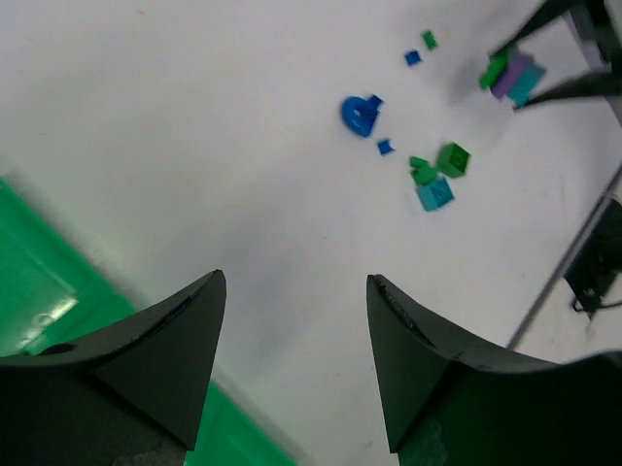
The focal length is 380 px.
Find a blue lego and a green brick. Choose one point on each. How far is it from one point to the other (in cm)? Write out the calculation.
Blue lego: pixel (434, 196), depth: about 44.4 cm
Green brick: pixel (452, 162), depth: about 46.2 cm
Gap in the image plane: about 5.1 cm
Depth gap = 46.2 - 44.4 = 1.8 cm
Total distance = sqrt(gap in the image plane^2 + depth gap^2) = sqrt(5.1^2 + 1.8^2) = 5.4 cm
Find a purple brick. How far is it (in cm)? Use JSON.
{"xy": [521, 62], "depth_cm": 38.8}
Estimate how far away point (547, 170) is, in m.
0.574
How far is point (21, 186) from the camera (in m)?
0.289
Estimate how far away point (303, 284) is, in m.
0.383
